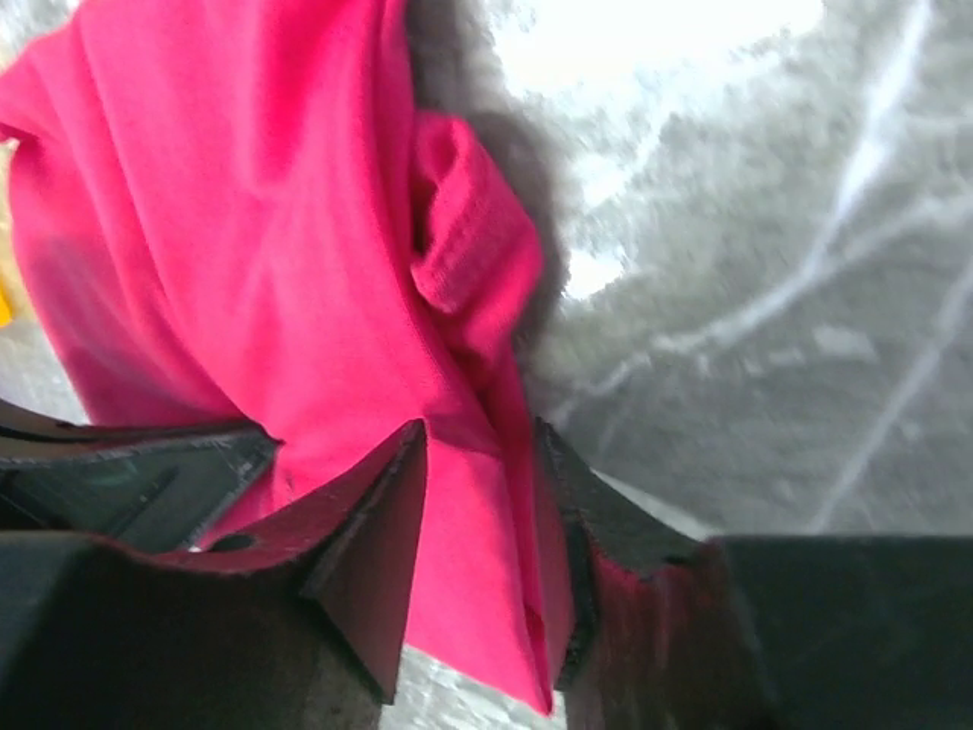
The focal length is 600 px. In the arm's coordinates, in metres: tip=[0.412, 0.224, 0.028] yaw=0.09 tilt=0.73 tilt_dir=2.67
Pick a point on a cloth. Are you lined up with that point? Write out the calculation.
Cloth: at (275, 244)
Spot straight below the gripper: (477, 436)
Error right in the image ≈ -0.060 m
Error up in the image ≈ 0.041 m
Image right, in the arm's axes = (cos(yaw), sin(yaw)) = (cos(0.09), sin(0.09)) = (0.996, 0.090)
Image up, in the arm's axes = (-sin(yaw), cos(yaw)) = (-0.090, 0.996)
Move = error right × image right + error up × image up = -0.060 × (0.996, 0.090) + 0.041 × (-0.090, 0.996) = (-0.063, 0.035) m
Goal = tip + move = (0.412, 0.224) + (-0.063, 0.035) = (0.349, 0.259) m
Length of the move = √((-0.063)² + 0.035²) = 0.072 m
Lined up (within 0.02 m)? 0.072 ≥ 0.02, so no
